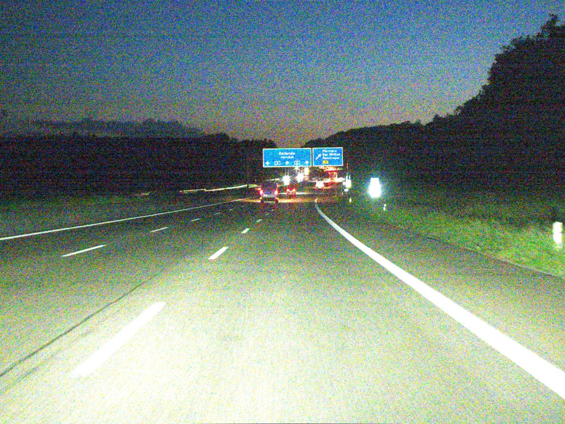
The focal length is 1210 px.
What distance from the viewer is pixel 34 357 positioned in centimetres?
1141

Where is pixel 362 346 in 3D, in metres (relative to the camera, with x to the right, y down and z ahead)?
(0.82, 1.38, 12.47)

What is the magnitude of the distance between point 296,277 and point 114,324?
894cm

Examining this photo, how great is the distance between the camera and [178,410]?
870cm

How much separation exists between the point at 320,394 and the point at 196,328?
4.75m

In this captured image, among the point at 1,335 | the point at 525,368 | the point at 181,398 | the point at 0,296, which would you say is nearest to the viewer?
the point at 181,398

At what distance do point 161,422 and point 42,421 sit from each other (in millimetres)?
815

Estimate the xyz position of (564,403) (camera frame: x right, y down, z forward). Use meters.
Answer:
(2.17, 1.46, 9.29)

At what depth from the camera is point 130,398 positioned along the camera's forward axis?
9.16 m

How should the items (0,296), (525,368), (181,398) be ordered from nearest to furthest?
1. (181,398)
2. (525,368)
3. (0,296)

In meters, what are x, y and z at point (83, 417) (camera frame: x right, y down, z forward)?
(-1.37, 1.41, 8.37)

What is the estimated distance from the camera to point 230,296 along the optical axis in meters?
18.5

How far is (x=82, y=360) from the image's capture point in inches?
444

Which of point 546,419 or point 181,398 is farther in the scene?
point 181,398

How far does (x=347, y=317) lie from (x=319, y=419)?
280 inches

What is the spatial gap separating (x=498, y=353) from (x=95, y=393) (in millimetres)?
4493

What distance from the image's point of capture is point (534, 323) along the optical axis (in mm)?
15113

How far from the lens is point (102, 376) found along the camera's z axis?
1031 cm

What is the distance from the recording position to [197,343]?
41.4ft

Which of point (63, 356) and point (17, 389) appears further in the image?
point (63, 356)

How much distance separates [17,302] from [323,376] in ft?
25.1

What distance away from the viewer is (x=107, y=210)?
6364 centimetres
